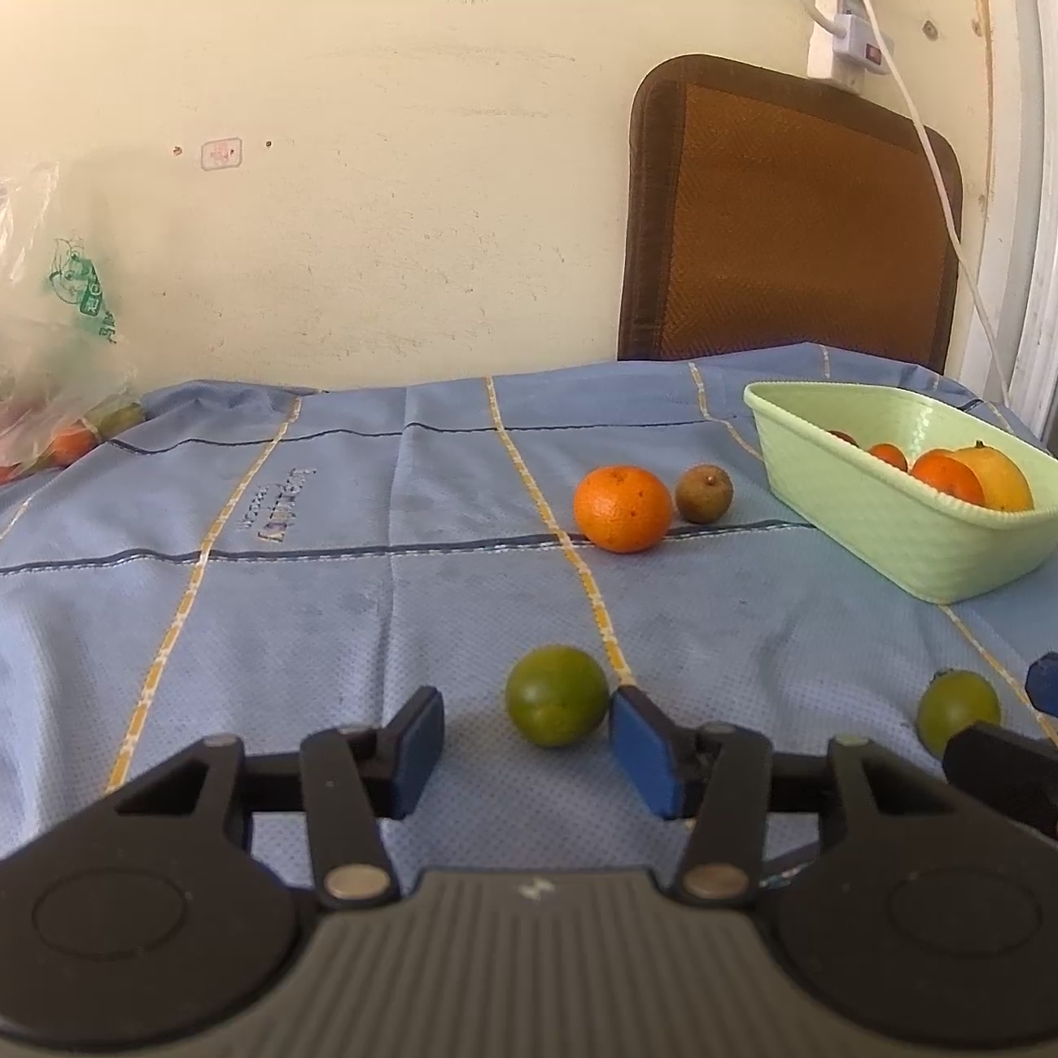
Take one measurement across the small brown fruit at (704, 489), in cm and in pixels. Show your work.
Actual size: about 2.8 cm
Opposite edges: (704, 463), (704, 524)
Apparent size = 524 - 463 = 61 px
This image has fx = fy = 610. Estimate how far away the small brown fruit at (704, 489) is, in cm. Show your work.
Distance from the camera = focal length * actual size / apparent size = 610 * 2.8 / 61 = 28.0 cm
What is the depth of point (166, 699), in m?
0.163
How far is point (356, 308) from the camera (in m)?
0.431
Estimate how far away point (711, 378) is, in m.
0.436
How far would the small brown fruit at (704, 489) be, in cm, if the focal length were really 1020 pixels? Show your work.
Distance from the camera = focal length * actual size / apparent size = 1020 * 2.8 / 61 = 46.8 cm
